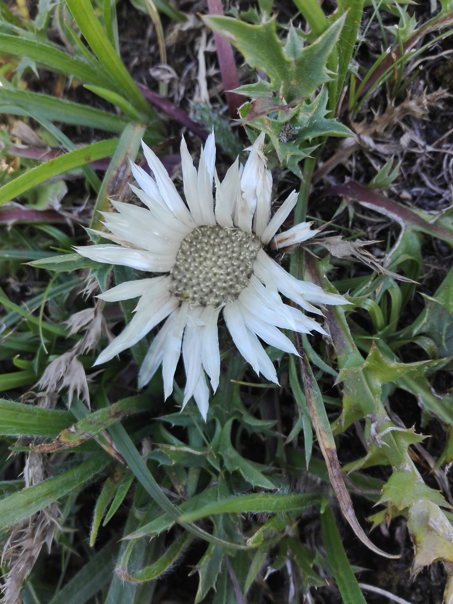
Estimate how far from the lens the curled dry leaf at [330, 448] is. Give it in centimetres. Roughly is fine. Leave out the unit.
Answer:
18
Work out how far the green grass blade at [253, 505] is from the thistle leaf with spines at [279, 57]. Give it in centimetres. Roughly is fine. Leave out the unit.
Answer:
14
